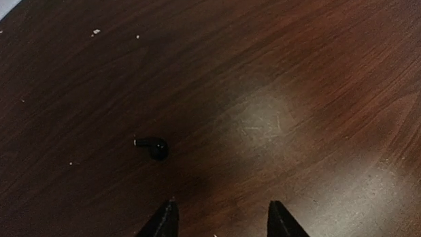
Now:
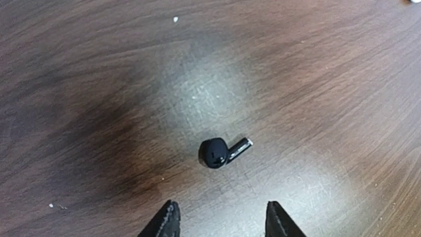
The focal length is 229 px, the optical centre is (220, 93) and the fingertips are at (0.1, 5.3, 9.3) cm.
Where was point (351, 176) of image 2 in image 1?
[306, 128]
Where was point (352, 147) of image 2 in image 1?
[300, 100]
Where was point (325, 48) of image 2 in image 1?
[254, 24]
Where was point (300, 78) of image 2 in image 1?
[230, 52]
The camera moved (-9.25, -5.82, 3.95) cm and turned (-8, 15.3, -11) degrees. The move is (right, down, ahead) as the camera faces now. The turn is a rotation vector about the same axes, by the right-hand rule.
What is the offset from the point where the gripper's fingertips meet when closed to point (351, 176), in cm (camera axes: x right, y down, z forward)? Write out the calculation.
Match in image 1: (306, 128)
Lens distortion: too large to triangulate
Depth: about 16.2 cm
Right of the camera: about 11.0 cm
Down from the camera: about 6.9 cm
From the fingertips = (right, down, depth) - fingertips = (11.0, 6.9, 16.2) - (0.1, 5.3, 9.3) = (10.9, 1.6, 6.9) cm
Between the fingers? no
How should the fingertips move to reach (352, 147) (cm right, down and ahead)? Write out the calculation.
Match in image 1: (300, 100)
Lens distortion: too large to triangulate
Depth: about 16.5 cm
Right of the camera: about 11.0 cm
Down from the camera: about 4.5 cm
From the fingertips = (right, down, depth) - fingertips = (11.0, 4.5, 16.5) - (0.1, 5.3, 9.3) = (10.9, -0.8, 7.2) cm
Between the fingers? no
